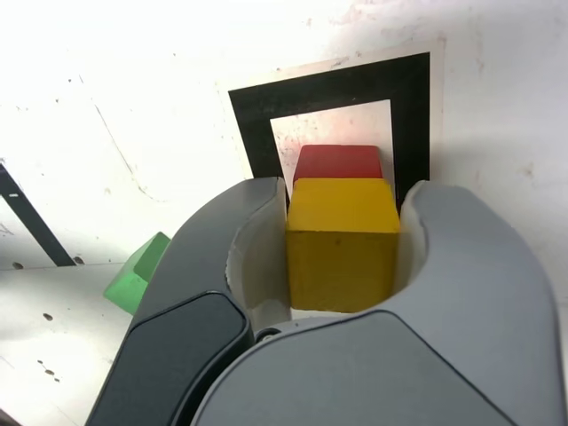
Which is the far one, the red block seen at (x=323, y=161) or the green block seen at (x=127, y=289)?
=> green block
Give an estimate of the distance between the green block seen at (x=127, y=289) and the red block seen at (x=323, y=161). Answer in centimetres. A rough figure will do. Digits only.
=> 15
